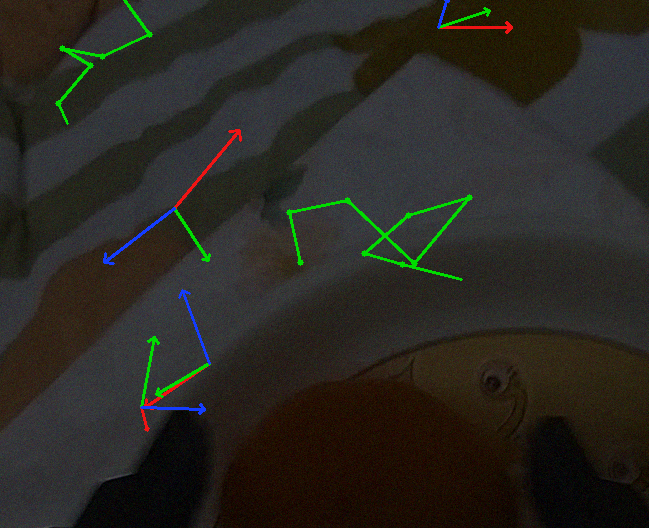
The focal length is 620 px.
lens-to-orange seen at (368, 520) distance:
92 millimetres.
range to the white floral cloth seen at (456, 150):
195 millimetres.
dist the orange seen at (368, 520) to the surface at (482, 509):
21 millimetres.
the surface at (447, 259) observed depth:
148 millimetres.
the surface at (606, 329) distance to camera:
152 millimetres.
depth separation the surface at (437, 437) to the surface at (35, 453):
75 millimetres.
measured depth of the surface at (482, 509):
98 millimetres.
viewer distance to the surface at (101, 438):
171 millimetres.
